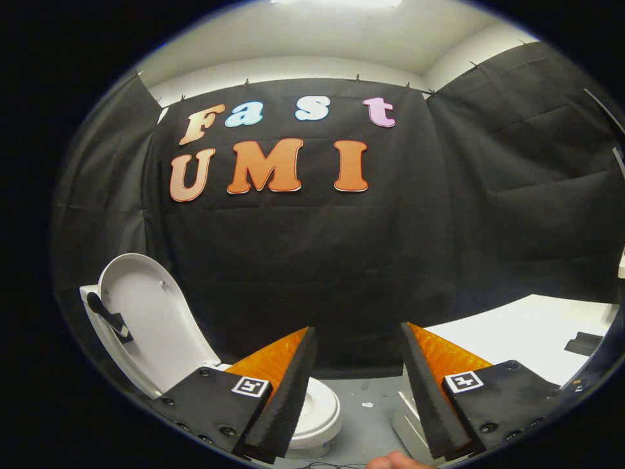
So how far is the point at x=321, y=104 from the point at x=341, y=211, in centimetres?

The vector from the point at x=321, y=104 to the point at x=341, y=211 has a length of 82.1 cm.

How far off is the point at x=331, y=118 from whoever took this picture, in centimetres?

The distance between the lens and the point at x=331, y=118 is 110.3 cm.

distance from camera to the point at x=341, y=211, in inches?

From the lens, the point at x=341, y=211 is about 41.7 in away.

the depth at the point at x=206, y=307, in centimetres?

Seen from the camera, the point at x=206, y=307 lies at a depth of 108.2 cm.

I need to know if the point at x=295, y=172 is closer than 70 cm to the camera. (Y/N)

N

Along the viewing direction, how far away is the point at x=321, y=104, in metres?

Measured from the camera, the point at x=321, y=104 is 1.116 m away.

